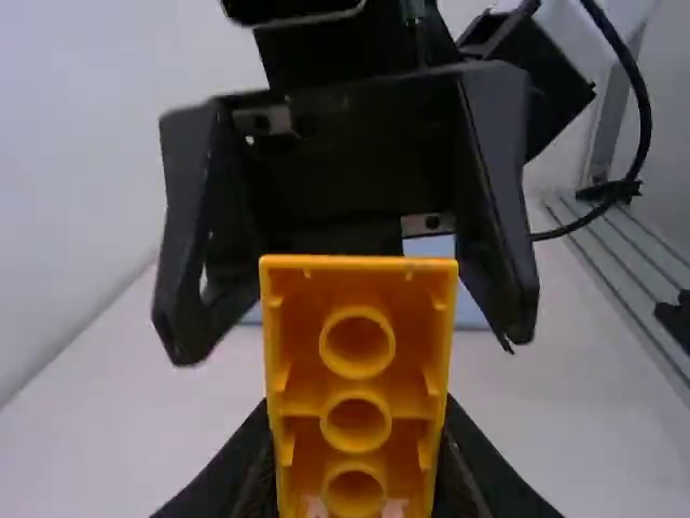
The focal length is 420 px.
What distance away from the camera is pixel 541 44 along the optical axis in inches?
7.68

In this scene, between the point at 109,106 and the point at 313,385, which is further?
the point at 109,106

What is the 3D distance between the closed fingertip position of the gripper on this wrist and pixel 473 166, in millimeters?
66

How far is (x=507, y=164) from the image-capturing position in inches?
3.77

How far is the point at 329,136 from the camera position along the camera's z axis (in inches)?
5.42

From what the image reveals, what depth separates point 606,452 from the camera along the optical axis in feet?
1.165

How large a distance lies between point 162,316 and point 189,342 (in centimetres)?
1.0

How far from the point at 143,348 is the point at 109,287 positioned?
0.528 ft

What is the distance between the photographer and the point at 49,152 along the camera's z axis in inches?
19.87

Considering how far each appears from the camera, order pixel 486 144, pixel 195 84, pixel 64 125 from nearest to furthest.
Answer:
pixel 486 144, pixel 64 125, pixel 195 84

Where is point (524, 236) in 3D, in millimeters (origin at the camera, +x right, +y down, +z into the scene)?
(34, -5, 84)

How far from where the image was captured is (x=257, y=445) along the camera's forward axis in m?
0.070

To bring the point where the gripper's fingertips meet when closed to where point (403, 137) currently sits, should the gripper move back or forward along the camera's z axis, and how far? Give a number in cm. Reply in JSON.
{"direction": "forward", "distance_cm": 4.2}

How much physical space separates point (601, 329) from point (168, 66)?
796 millimetres

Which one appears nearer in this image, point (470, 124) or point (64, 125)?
point (470, 124)

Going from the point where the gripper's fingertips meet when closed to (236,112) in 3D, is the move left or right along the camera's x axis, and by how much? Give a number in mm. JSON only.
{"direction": "left", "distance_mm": 39}

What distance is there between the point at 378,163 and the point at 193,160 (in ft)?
0.201

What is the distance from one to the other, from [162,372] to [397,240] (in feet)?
1.326

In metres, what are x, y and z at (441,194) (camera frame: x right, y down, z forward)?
(0.031, -0.024, 0.151)

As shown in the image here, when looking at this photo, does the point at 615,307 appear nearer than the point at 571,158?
Yes

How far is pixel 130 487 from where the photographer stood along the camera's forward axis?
343mm

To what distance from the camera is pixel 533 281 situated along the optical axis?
79 mm

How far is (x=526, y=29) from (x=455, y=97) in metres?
0.099

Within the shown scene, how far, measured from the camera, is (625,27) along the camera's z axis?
20.3 cm

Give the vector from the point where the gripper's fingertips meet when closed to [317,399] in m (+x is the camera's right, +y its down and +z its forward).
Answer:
(-0.007, -0.010, -0.020)

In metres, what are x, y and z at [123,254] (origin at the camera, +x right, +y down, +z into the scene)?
(-0.352, -0.014, 0.637)

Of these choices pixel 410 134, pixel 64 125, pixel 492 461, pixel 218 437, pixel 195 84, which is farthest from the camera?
pixel 195 84
